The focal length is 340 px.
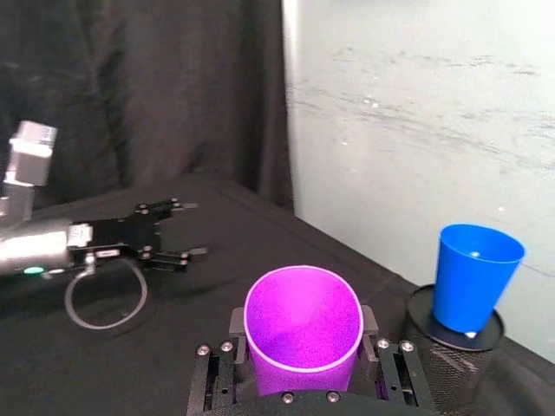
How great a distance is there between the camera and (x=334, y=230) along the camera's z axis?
40.98 inches

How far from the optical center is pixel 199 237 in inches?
24.27

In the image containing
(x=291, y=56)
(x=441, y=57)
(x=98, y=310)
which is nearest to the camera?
(x=98, y=310)

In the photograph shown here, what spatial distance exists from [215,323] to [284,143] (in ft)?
2.212

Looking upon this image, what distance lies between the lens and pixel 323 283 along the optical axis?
161 mm

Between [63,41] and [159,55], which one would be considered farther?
[159,55]

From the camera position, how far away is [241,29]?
32.55 inches

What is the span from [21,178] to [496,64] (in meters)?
0.687

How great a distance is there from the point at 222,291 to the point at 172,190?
39.8 cm

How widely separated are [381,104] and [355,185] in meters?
0.223

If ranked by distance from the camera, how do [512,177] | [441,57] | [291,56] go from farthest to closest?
[291,56], [441,57], [512,177]

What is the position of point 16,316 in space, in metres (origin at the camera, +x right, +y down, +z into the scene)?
(-0.337, 0.141, 0.439)

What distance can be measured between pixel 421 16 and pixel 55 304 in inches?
30.95

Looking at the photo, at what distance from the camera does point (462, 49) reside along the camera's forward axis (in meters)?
0.605

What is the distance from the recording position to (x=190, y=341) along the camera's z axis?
0.408m

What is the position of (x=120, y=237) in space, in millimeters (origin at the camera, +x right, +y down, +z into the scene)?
(-181, 34, 392)

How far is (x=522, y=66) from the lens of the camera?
0.541 meters

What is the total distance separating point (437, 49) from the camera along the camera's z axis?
25.20 inches

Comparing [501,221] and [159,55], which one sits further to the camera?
[159,55]

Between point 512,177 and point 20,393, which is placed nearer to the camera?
point 20,393

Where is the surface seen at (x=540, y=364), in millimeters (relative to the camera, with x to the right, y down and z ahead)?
(294, 174, 378)

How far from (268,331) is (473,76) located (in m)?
0.634

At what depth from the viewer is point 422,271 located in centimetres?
81.4
